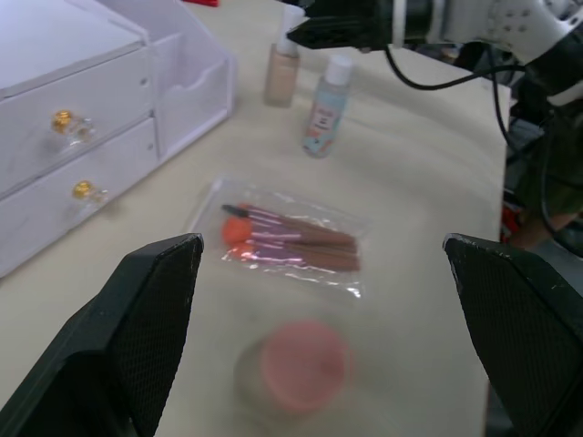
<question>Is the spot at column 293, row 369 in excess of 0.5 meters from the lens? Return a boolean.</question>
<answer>False</answer>
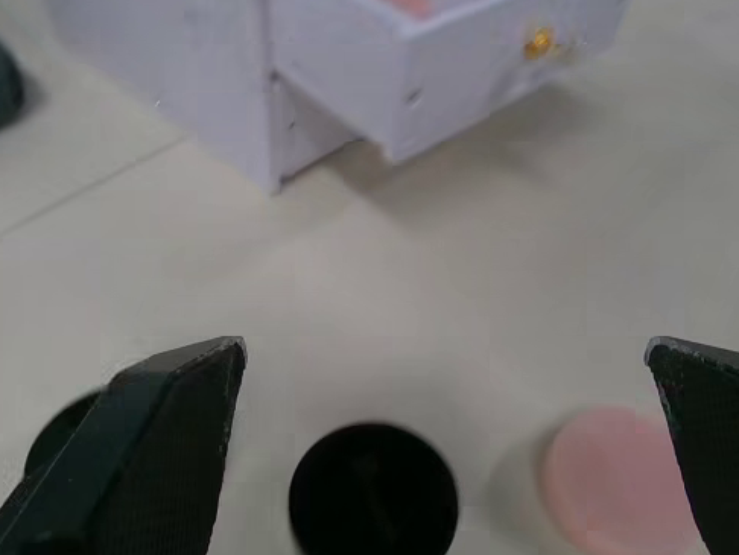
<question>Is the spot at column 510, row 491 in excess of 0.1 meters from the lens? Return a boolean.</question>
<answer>True</answer>
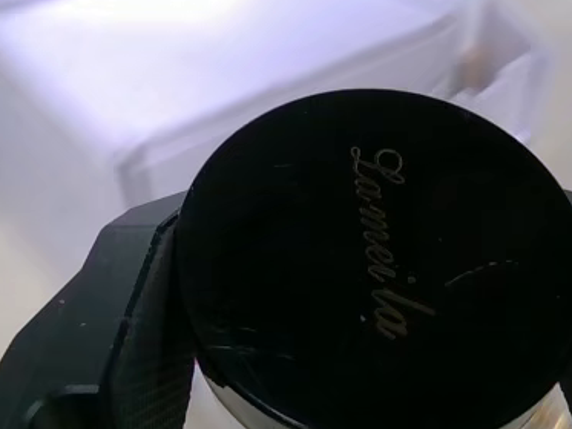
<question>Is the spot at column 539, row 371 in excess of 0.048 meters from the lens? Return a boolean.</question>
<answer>True</answer>
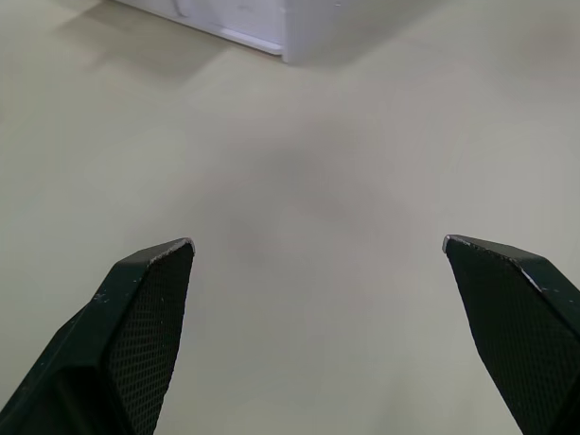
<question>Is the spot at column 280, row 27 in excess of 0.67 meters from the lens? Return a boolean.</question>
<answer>False</answer>
